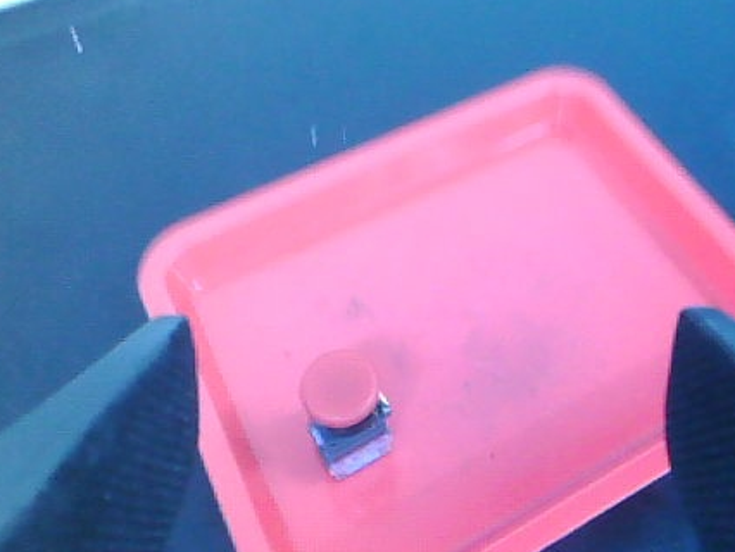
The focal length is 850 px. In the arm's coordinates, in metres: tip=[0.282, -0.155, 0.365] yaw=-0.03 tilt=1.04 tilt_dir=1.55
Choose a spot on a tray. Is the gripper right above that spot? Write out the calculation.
Tray: at (509, 249)
Going straight down, the gripper lands: below the picture
Offset right in the picture ≈ 0.050 m
Offset up in the picture ≈ 0.237 m
Picture right, in the arm's axes = (cos(yaw), sin(yaw)) = (cos(-0.03), sin(-0.03)) = (1.000, -0.030)
Picture up, in the arm's axes = (-sin(yaw), cos(yaw)) = (0.030, 1.000)
Move = offset right × picture right + offset up × picture up = 0.050 × (1.000, -0.030) + 0.237 × (0.030, 1.000) = (0.057, 0.235) m
Target = tip + move = (0.282, -0.155) + (0.057, 0.235) = (0.339, 0.080) m
Length of the move = √(0.057² + 0.235²) = 0.242 m
Lined up (within 0.02 m)? 0.242 ≥ 0.02, so no
